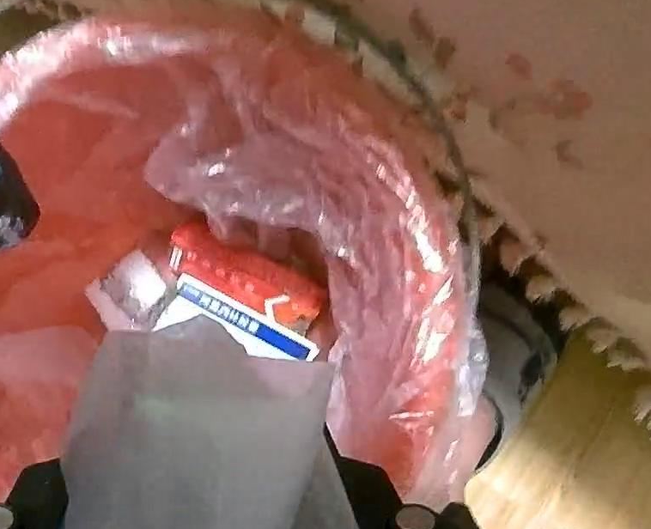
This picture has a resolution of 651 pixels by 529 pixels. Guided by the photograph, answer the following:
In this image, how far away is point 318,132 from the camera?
23.2cm

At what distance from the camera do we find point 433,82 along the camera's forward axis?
0.667 ft

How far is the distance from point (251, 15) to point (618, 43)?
0.162 metres

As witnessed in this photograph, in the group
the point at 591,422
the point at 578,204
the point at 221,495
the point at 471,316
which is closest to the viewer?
the point at 221,495

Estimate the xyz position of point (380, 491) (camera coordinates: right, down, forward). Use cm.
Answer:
(1.2, 4.1, 9.1)

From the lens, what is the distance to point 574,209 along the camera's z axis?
194 millimetres

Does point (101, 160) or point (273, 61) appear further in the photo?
point (101, 160)

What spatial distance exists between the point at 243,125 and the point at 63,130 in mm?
96

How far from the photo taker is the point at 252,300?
16.28 inches

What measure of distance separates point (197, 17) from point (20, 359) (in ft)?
0.868

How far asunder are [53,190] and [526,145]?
25.9cm

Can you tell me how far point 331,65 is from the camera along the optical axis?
219 mm

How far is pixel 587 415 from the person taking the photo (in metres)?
0.497

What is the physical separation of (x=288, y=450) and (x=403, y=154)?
0.153 m

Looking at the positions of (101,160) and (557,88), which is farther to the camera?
(101,160)

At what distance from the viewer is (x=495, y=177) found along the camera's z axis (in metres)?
0.223

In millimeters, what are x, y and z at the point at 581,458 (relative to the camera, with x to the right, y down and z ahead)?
(284, 194, 493)

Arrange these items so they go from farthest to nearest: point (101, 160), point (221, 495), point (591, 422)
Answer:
point (591, 422), point (101, 160), point (221, 495)

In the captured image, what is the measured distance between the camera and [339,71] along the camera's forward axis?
0.718 feet

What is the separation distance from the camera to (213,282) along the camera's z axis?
1.340 ft

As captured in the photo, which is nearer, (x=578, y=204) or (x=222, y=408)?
(x=222, y=408)

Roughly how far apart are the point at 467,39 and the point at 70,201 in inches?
10.41

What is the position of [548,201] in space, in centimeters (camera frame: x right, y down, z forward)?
(9.3, -2.6, 20.4)
